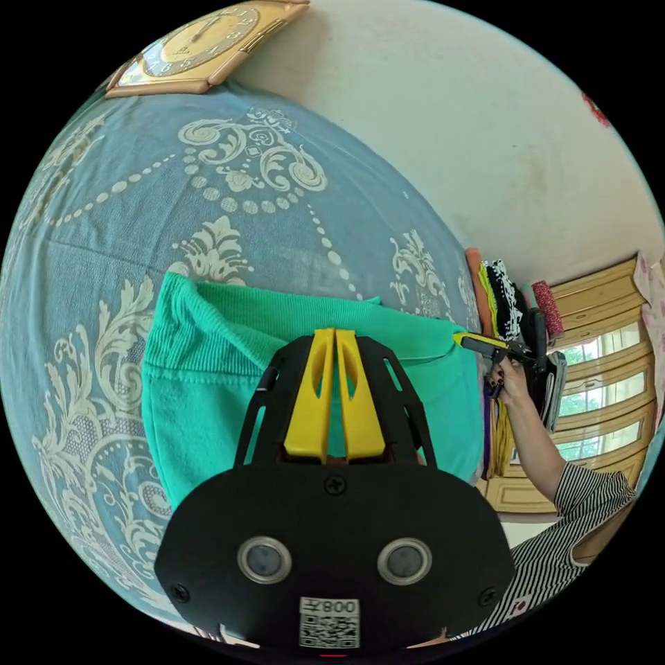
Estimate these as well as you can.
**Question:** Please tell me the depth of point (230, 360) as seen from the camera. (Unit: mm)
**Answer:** 160 mm.

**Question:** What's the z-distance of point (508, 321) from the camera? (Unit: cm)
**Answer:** 75.1 cm.

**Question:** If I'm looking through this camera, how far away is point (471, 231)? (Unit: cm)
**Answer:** 89.8 cm.

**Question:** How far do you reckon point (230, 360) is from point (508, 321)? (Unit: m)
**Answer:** 1.152 m.

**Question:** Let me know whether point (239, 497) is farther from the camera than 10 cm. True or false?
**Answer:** False.

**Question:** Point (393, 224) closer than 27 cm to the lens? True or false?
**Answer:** False.

